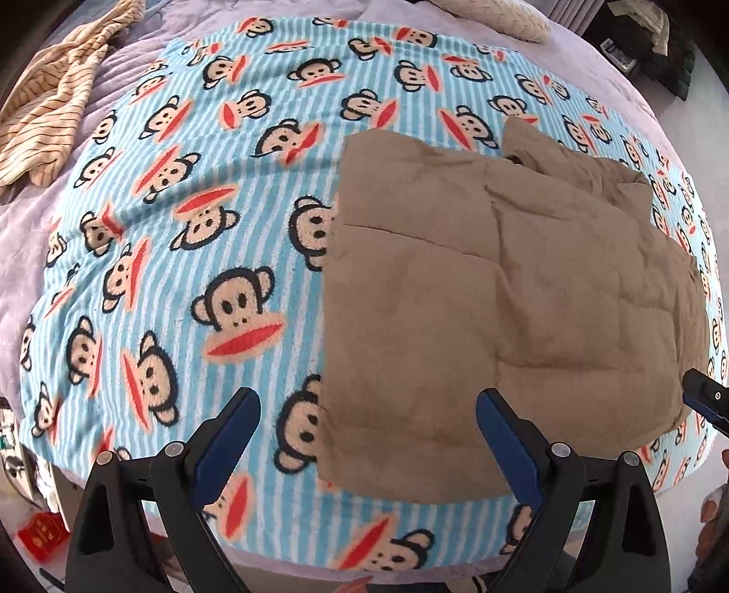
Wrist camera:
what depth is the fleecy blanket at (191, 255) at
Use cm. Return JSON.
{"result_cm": 21.6}
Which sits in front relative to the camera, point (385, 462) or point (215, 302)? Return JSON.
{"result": "point (385, 462)"}
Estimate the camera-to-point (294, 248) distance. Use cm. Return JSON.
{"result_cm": 22.5}
